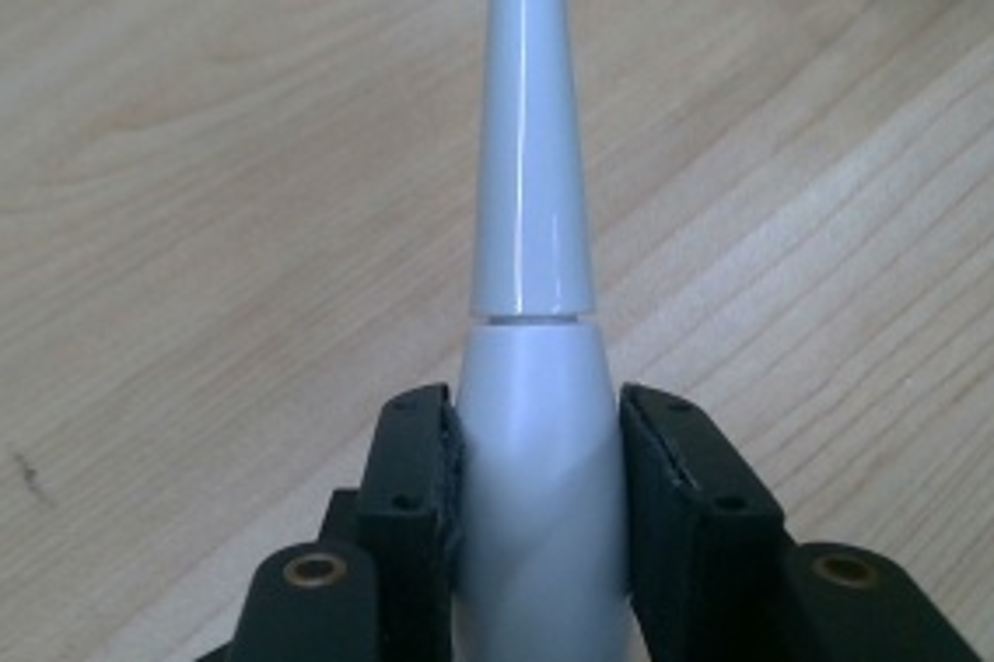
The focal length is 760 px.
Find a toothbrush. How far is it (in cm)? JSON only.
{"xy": [544, 565], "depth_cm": 9.2}
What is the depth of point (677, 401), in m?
0.10
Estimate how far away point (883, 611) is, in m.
0.07
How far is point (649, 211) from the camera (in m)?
0.17
